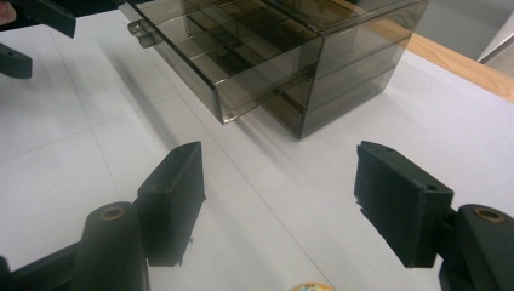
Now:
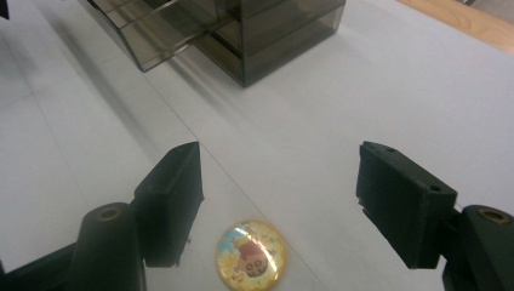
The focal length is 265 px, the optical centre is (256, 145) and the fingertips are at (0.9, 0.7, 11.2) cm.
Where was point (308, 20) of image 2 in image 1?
[363, 80]
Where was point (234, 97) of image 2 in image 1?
[288, 148]
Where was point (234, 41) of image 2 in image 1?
[300, 99]
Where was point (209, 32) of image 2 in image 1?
[279, 91]
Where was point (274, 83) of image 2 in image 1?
[325, 136]
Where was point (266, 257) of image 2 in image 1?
out of view
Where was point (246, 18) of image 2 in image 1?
[317, 78]
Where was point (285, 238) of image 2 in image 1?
out of view
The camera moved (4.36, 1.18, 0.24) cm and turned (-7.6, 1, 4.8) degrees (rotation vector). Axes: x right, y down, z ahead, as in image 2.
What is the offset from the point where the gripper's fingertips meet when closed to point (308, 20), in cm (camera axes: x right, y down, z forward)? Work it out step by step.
In image 1: (363, 80)
Lens distortion: small
Corrected for the turn = (363, 80) rotated by (7.6, -1, -4.8) degrees = (355, 33)
Parallax in x = 355 − 308 = 47 px
Pixels from centre = 355 − 256 = 99 px
Depth = (focal length × move right − pixels from centre × move ahead) / parallax = (265 × 4.36 − 99 × 0.24) / 47 = (1155.4 − 23.76) / 47 = 1131.64 / 47 = 24.1 cm
Right of the camera = (x − centre x) × depth / focal length = (308 − 256) × 24.1 / 265 = 4.7 cm
Down from the camera = (y − centre y) × depth / focal length = (20 − 145) × 24.1 / 265 = -11.4 cm
From the fingertips = (right, down, depth) − fingertips = (4.7, -11.4, 24.1) − (0.9, 0.7, 11.2) = (3.8, -12.1, 12.9) cm
Between the fingers? no
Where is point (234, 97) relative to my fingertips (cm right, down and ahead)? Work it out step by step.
In image 1: (288, 148)
Lens distortion: small
Corrected for the turn = (288, 148) rotated by (7.6, -1, -4.8) degrees = (282, 110)
Parallax in x = 282 − 234 = 48 px
Pixels from centre = 282 − 256 = 26 px
Depth = (focal length × move right − pixels from centre × move ahead) / parallax = (265 × 4.36 − 26 × 0.24) / 48 = (1155.4 − 6.24) / 48 = 1149.16 / 48 = 23.9 cm
Right of the camera = (x − centre x) × depth / focal length = (234 − 256) × 23.9 / 265 = -2.0 cm
Down from the camera = (y − centre y) × depth / focal length = (97 − 145) × 23.9 / 265 = -4.3 cm
From the fingertips = (right, down, depth) − fingertips = (-2.0, -4.3, 23.9) − (0.9, 0.7, 11.2) = (-2.9, -5.0, 12.7) cm
Between the fingers? no
